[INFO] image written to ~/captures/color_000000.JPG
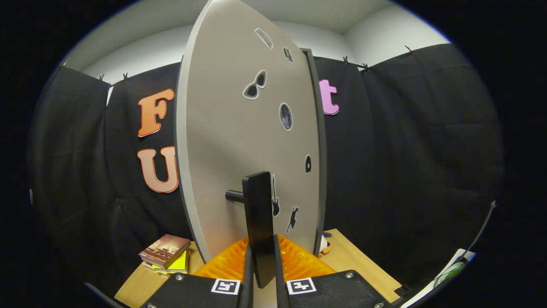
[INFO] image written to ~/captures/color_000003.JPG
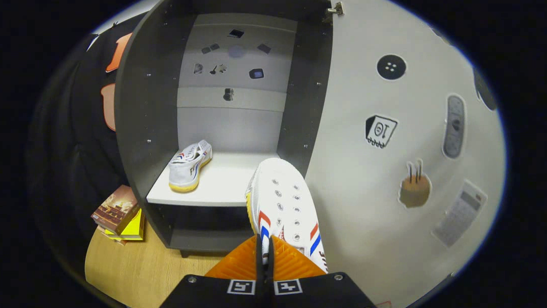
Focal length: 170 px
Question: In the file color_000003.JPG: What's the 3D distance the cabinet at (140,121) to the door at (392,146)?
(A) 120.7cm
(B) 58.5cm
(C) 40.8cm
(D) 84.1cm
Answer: C

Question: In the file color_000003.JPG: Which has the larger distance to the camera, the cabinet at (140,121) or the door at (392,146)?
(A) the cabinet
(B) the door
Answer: A

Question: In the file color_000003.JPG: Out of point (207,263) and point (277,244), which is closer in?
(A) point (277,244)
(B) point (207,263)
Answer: A

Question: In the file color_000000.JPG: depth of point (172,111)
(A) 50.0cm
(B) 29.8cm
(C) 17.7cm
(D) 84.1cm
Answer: D

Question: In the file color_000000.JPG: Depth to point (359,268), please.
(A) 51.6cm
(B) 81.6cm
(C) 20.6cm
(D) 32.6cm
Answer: A

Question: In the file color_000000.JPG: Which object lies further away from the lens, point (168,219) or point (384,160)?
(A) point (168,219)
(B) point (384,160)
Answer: B

